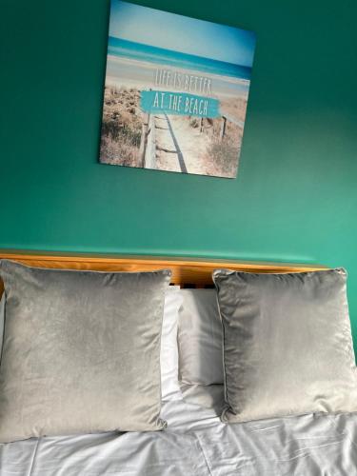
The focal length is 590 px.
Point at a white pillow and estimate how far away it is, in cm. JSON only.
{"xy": [170, 345], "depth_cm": 197.8}
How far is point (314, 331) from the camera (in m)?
1.917
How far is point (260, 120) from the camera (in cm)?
221.2
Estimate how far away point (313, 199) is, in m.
2.350
